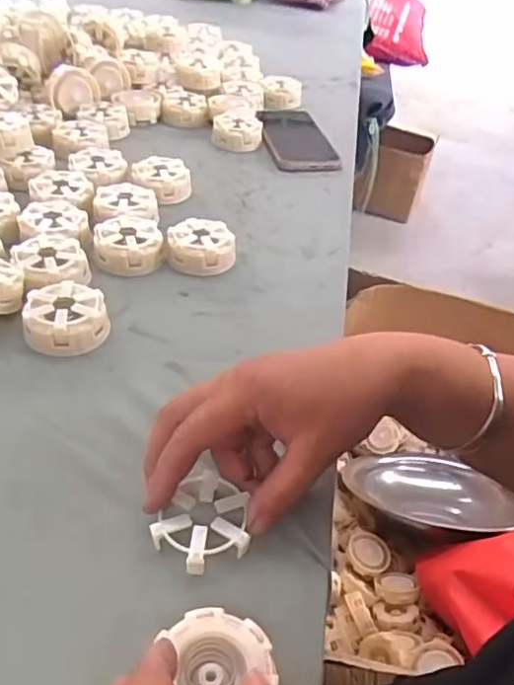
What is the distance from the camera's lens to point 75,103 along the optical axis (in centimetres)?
72.6

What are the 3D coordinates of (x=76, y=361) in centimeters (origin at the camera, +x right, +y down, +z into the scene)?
(-13.3, 1.5, 44.1)

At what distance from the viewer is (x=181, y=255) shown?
21.11 inches

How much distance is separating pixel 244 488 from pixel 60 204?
0.340 m

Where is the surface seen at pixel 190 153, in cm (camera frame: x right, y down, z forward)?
(-7.6, -21.4, 70.5)

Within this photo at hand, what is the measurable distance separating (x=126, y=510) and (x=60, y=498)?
0.040 metres

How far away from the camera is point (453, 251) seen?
6.037 ft

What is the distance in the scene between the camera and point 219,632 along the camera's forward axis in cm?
27.5

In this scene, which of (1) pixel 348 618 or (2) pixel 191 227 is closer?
(2) pixel 191 227

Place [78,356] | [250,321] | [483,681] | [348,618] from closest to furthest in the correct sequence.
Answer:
[483,681] → [78,356] → [250,321] → [348,618]

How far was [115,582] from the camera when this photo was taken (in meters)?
0.313

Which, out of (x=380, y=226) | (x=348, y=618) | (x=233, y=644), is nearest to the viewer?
(x=233, y=644)

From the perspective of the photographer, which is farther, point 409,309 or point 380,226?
point 380,226

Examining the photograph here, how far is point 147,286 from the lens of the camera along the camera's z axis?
519mm

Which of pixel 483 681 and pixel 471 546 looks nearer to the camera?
pixel 483 681

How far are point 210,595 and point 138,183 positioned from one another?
433 mm

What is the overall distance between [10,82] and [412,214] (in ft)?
4.833

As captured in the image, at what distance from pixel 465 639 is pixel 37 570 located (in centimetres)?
58.7

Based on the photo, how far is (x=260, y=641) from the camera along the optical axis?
10.83 inches

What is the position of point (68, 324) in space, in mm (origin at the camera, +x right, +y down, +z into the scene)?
(-137, -13, 436)

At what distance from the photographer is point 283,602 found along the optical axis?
12.43 inches

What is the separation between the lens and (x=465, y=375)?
0.342 m

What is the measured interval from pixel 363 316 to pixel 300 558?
2.552 feet
